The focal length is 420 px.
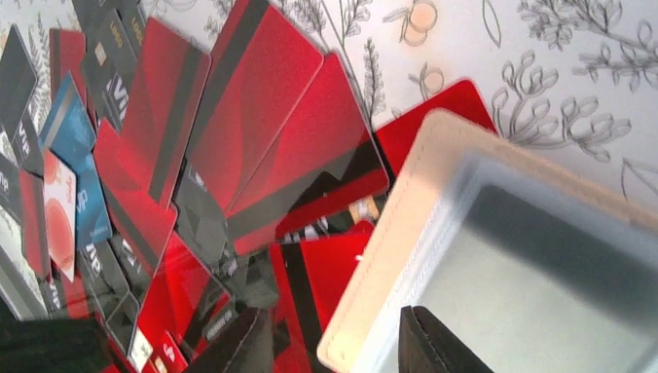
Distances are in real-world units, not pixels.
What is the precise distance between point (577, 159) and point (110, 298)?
11.14 inches

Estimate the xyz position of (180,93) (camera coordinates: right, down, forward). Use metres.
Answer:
(-0.072, -0.045, 0.202)

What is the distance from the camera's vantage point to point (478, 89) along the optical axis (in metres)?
0.122

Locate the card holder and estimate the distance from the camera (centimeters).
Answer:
[541, 283], 11.2 centimeters

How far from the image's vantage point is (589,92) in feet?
0.348

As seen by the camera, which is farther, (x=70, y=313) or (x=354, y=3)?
(x=70, y=313)

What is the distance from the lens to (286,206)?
0.171 meters

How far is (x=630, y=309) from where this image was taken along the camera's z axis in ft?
0.330

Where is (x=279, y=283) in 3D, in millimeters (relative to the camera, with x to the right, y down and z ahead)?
(-21, 41, 179)

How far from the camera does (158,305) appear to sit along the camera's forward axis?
0.799ft

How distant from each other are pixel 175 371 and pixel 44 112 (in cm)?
20.8

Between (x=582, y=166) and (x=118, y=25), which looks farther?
(x=118, y=25)

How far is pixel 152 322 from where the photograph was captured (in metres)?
0.251

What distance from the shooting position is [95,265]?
0.928ft

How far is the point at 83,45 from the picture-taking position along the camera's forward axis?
252 mm

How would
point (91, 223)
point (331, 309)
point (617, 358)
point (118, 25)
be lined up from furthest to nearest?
point (91, 223), point (118, 25), point (331, 309), point (617, 358)

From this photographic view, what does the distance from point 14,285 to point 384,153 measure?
1.386ft

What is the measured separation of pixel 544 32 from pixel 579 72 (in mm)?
14
